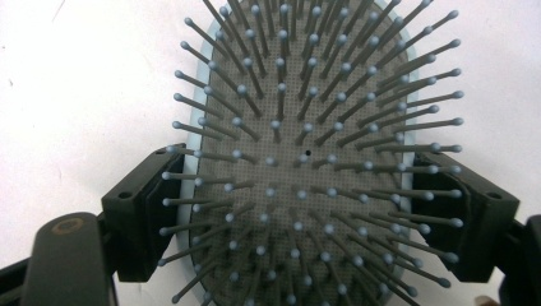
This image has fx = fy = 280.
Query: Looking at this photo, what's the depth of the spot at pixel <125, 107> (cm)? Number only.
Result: 10.3
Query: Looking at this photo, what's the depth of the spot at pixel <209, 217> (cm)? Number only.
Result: 8.2
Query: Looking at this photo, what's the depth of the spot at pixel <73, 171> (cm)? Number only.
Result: 10.1
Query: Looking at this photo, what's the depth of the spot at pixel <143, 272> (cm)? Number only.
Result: 6.3
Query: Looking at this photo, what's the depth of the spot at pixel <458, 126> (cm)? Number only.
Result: 10.3
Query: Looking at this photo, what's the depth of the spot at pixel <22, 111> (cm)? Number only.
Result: 10.3
